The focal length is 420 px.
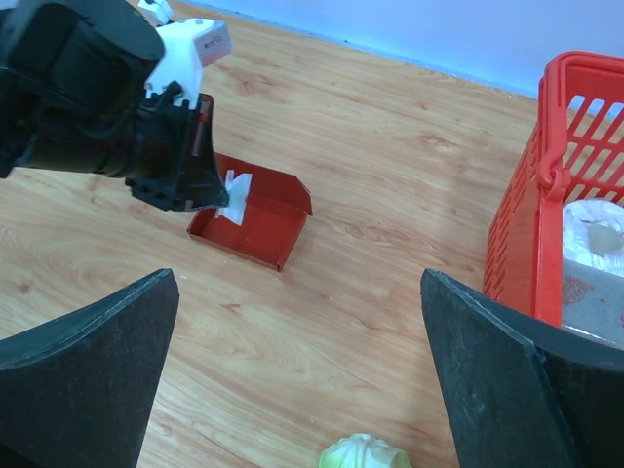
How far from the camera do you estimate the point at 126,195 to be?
0.575 meters

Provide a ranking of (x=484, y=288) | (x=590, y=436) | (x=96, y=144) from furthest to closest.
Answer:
1. (x=484, y=288)
2. (x=96, y=144)
3. (x=590, y=436)

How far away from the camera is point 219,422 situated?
0.432 meters

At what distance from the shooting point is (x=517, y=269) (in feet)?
1.151

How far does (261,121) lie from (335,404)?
0.419m

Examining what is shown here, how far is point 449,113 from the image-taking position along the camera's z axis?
0.650m

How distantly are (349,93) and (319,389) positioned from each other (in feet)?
1.497

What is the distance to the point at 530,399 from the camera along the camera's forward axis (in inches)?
3.19

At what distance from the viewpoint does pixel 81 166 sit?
276mm

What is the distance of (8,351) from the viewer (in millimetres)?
77

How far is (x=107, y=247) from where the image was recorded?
1.753ft

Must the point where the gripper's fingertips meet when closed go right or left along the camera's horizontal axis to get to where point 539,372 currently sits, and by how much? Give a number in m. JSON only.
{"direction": "right", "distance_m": 0.052}

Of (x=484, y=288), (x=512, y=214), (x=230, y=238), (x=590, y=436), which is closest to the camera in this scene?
(x=590, y=436)

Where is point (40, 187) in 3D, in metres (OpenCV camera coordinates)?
(-0.388, -0.066, 0.581)

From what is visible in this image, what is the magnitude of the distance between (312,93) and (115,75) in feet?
1.569

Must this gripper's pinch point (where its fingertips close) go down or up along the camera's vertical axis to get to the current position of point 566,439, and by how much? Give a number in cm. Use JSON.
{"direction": "down", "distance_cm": 1.7}

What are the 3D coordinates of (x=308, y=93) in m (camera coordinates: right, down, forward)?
(-0.006, -0.228, 0.674)

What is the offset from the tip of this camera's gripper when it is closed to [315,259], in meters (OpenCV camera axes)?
(0.014, 0.015, 0.377)

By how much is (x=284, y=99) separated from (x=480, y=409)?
624 mm

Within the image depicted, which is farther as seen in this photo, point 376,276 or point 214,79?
point 214,79

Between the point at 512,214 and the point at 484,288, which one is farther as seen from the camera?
the point at 484,288

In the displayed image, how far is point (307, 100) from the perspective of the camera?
2.184 feet

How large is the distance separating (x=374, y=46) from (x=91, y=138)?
599mm

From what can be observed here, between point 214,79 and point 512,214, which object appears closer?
point 512,214

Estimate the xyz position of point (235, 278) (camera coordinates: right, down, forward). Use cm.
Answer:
(-9.5, 5.5, 51.4)

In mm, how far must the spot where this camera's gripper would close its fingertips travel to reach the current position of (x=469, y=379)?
68

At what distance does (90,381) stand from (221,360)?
1.296 feet
